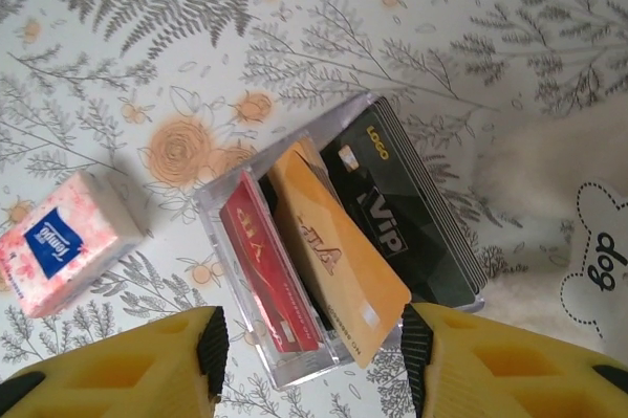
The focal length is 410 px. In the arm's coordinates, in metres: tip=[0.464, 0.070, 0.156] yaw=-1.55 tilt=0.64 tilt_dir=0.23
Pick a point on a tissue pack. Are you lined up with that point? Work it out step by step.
Tissue pack: pixel (65, 241)
Going straight down, the gripper lands at: (343, 287)
Gap right in the picture ~ -0.162 m
Gap up in the picture ~ 0.021 m
Picture right, in the arm's axes = (cos(yaw), sin(yaw)) = (cos(-1.55), sin(-1.55)) = (0.021, -1.000)
Picture up, in the arm's axes = (-sin(yaw), cos(yaw)) = (1.000, 0.021)
Move = gap right * picture right + gap up * picture up = -0.162 * (0.021, -1.000) + 0.021 * (1.000, 0.021) = (0.018, 0.162) m
Target = tip + move = (0.464, 0.070) + (0.018, 0.162) = (0.482, 0.232) m
Distance to move = sqrt(0.018**2 + 0.162**2) = 0.163 m
Lined up (within 0.02 m)? 0.163 >= 0.02, so no
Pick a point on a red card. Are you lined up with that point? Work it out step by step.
Red card: pixel (271, 278)
Going straight down, the gripper lands at: (343, 287)
Gap right in the picture ~ -0.038 m
Gap up in the picture ~ 0.001 m
Picture right, in the arm's axes = (cos(yaw), sin(yaw)) = (cos(-1.55), sin(-1.55)) = (0.021, -1.000)
Picture up, in the arm's axes = (-sin(yaw), cos(yaw)) = (1.000, 0.021)
Move = gap right * picture right + gap up * picture up = -0.038 * (0.021, -1.000) + 0.001 * (1.000, 0.021) = (0.000, 0.038) m
Target = tip + move = (0.464, 0.070) + (0.000, 0.038) = (0.464, 0.108) m
Distance to move = sqrt(0.000**2 + 0.038**2) = 0.038 m
Lined up (within 0.02 m)? 0.038 >= 0.02, so no
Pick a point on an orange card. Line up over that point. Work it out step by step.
Orange card: pixel (332, 266)
Going straight down, the gripper lands at: (343, 287)
Gap right in the picture ~ -0.005 m
Gap up in the picture ~ 0.008 m
Picture right, in the arm's axes = (cos(yaw), sin(yaw)) = (cos(-1.55), sin(-1.55)) = (0.021, -1.000)
Picture up, in the arm's axes = (-sin(yaw), cos(yaw)) = (1.000, 0.021)
Move = gap right * picture right + gap up * picture up = -0.005 * (0.021, -1.000) + 0.008 * (1.000, 0.021) = (0.008, 0.005) m
Target = tip + move = (0.464, 0.070) + (0.008, 0.005) = (0.472, 0.075) m
Distance to move = sqrt(0.008**2 + 0.005**2) = 0.009 m
Lined up already (within 0.02 m)? 0.009 < 0.02, so yes
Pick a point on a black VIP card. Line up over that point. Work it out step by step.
Black VIP card: pixel (392, 214)
Going straight down, the gripper lands at: (343, 287)
Gap right in the picture ~ 0.022 m
Gap up in the picture ~ 0.030 m
Picture right, in the arm's axes = (cos(yaw), sin(yaw)) = (cos(-1.55), sin(-1.55)) = (0.021, -1.000)
Picture up, in the arm's axes = (-sin(yaw), cos(yaw)) = (1.000, 0.021)
Move = gap right * picture right + gap up * picture up = 0.022 * (0.021, -1.000) + 0.030 * (1.000, 0.021) = (0.030, -0.021) m
Target = tip + move = (0.464, 0.070) + (0.030, -0.021) = (0.494, 0.049) m
Distance to move = sqrt(0.030**2 + (-0.021)**2) = 0.037 m
Lined up already (within 0.02 m)? 0.037 >= 0.02, so no
